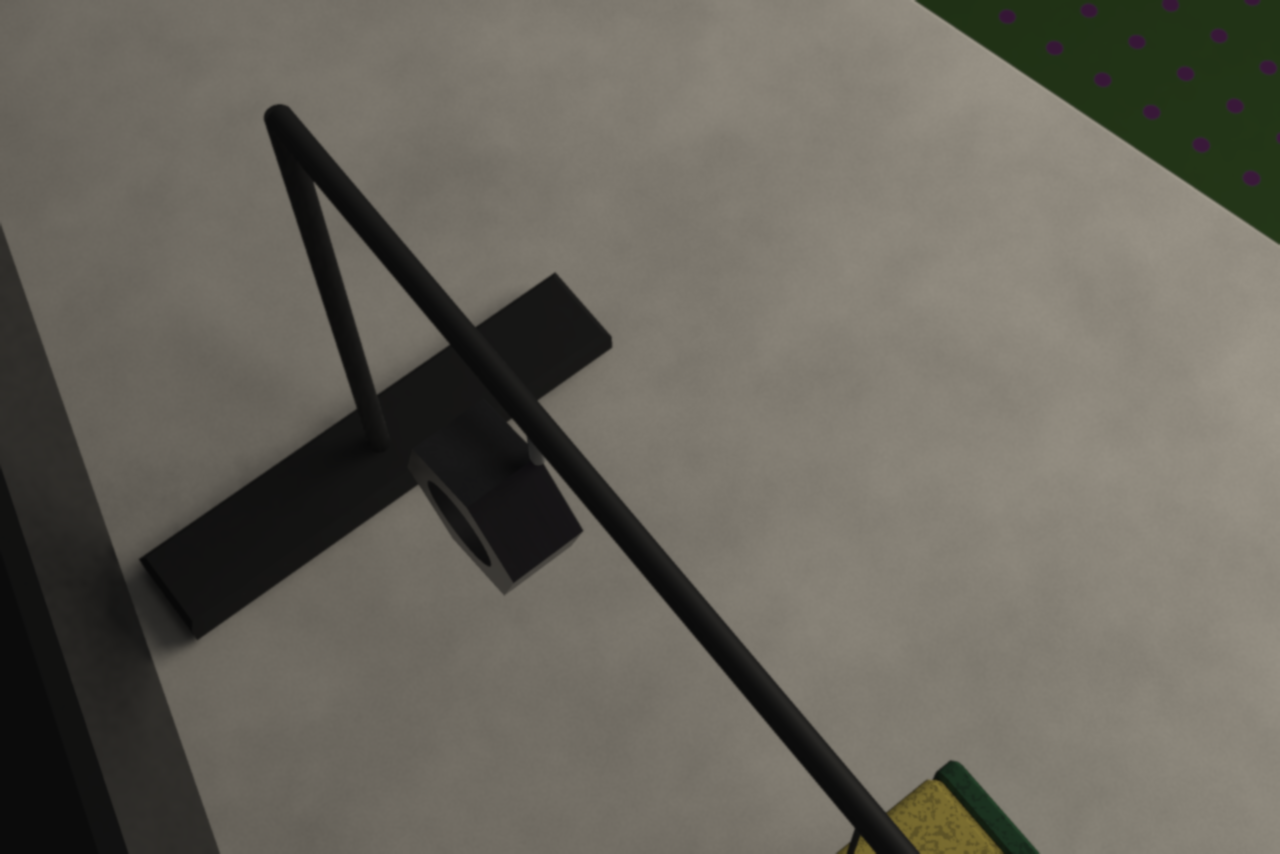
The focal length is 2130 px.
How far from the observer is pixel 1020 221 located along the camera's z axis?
2.317ft

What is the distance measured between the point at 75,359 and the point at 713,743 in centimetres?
24.2

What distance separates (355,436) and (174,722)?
4.05 inches

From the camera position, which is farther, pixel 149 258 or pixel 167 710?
pixel 149 258

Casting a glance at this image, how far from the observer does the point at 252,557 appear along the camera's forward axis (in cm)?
64.8

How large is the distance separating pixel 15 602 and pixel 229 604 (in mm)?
68

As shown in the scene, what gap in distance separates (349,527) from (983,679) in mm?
199

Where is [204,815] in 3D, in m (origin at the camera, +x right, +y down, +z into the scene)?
(-0.127, 0.113, 0.621)

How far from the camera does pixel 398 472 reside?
659mm

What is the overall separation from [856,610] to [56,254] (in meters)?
0.289

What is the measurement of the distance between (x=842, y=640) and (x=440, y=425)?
0.141 meters

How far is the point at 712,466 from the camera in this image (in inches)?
26.44

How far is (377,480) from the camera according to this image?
2.159 ft

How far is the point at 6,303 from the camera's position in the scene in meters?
0.633

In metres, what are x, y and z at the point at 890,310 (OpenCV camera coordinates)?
(0.082, -0.038, 0.693)

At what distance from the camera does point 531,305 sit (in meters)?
0.682

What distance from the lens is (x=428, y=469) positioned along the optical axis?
1.589 ft

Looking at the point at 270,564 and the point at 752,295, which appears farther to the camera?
the point at 752,295

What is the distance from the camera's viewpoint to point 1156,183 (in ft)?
2.335

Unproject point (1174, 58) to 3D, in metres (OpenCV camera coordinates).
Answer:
(0.440, -0.303, 1.750)
